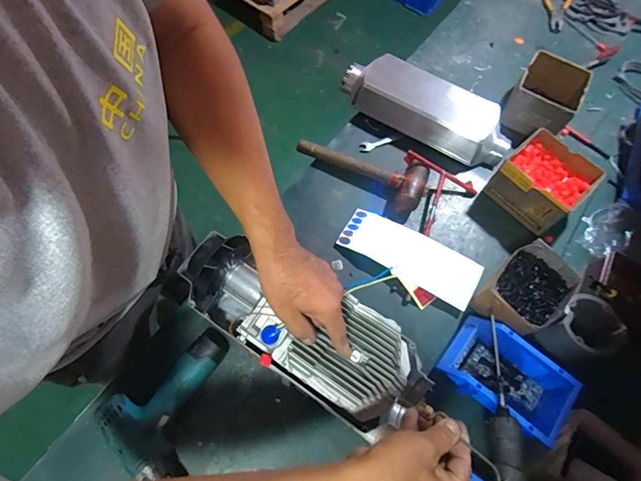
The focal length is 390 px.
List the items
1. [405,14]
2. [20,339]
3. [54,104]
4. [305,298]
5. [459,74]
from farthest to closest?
[405,14], [459,74], [305,298], [20,339], [54,104]

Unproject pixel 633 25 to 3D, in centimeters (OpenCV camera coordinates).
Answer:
(87.3, -59.9, 108.9)

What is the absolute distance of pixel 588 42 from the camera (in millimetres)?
1060

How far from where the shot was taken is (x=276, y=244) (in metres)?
0.411

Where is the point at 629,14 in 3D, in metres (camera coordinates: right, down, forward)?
(0.863, -0.632, 1.088)

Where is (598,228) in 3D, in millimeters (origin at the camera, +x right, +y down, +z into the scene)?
(569, -25, 800)

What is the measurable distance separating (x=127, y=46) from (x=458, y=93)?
2.505 feet

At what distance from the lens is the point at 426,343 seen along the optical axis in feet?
2.271

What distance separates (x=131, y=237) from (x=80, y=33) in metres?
0.169

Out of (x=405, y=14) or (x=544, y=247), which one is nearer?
(x=544, y=247)

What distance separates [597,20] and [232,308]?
1246 mm

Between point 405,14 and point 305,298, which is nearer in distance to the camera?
point 305,298

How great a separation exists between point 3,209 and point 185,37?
0.212 metres

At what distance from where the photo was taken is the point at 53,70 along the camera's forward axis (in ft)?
0.656

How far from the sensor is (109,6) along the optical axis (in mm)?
229

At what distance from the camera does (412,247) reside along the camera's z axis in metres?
0.734

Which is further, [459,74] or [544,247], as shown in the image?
[459,74]

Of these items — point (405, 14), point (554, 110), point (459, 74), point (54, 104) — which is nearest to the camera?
point (54, 104)

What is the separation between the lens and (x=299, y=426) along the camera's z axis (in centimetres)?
61.2

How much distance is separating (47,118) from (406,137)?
0.758 metres

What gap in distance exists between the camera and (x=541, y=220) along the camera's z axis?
753mm

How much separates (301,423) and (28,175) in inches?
21.08

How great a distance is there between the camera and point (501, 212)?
0.825 meters
